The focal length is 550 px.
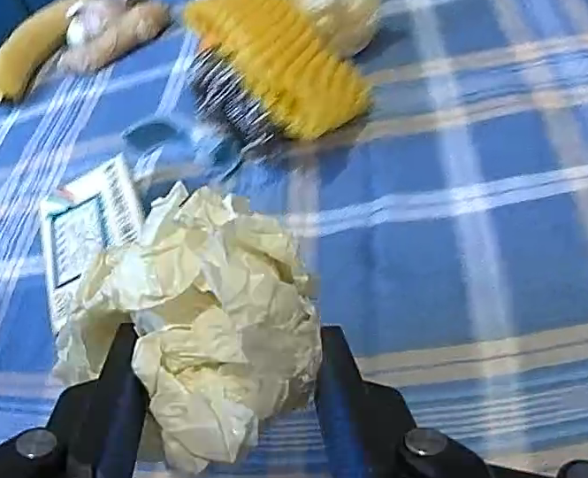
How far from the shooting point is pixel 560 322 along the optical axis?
15.8 centimetres

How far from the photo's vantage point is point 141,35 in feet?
1.185

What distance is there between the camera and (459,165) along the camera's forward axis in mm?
211

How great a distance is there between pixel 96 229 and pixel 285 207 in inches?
3.22

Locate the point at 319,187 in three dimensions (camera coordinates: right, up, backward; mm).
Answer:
(11, 22, -227)

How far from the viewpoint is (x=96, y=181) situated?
0.246 meters

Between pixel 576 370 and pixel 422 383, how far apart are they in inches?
1.94

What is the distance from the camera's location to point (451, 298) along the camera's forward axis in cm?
17.7

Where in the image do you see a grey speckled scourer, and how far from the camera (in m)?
(223,103), 0.238 m

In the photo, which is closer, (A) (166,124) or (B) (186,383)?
(B) (186,383)

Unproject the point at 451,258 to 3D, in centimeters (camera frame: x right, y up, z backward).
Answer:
(5.6, -0.7, -18.7)

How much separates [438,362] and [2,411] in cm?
17.5

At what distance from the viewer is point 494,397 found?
151 mm

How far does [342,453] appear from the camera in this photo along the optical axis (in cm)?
9.0

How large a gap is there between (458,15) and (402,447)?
25.9 centimetres

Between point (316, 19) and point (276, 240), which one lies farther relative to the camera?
point (316, 19)

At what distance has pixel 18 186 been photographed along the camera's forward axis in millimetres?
304

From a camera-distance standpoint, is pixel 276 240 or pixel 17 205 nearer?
pixel 276 240

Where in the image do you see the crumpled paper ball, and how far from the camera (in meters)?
(210, 314), 0.105 meters
